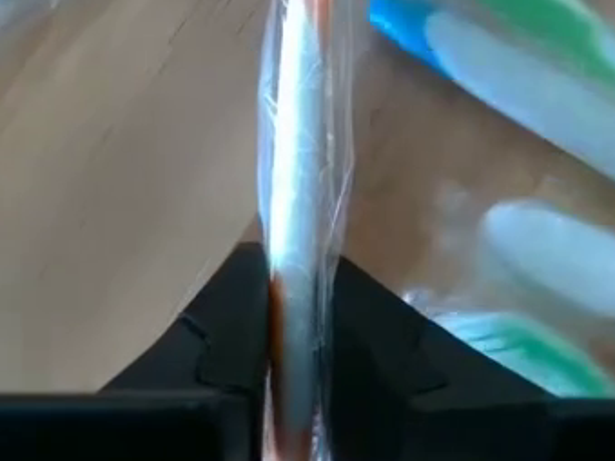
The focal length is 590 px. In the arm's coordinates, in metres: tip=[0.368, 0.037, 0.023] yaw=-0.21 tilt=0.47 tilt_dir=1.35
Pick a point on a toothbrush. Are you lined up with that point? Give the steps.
Toothbrush: pixel (501, 73)
Spot straight below the gripper: (279, 279)
Error right in the image ≈ 0.042 m
Error up in the image ≈ 0.039 m
Image right, in the arm's axes = (cos(yaw), sin(yaw)) = (cos(-0.21), sin(-0.21)) = (0.978, -0.208)
Image up, in the arm's axes = (-sin(yaw), cos(yaw)) = (0.208, 0.978)
Move = error right * image right + error up * image up = 0.042 * (0.978, -0.208) + 0.039 * (0.208, 0.978) = (0.049, 0.029) m
New position = tip + move = (0.368, 0.037) + (0.049, 0.029) = (0.417, 0.066) m
Length of the move = sqrt(0.049^2 + 0.029^2) = 0.057 m
Lined up (within 0.02 m)? 0.057 >= 0.02, so no
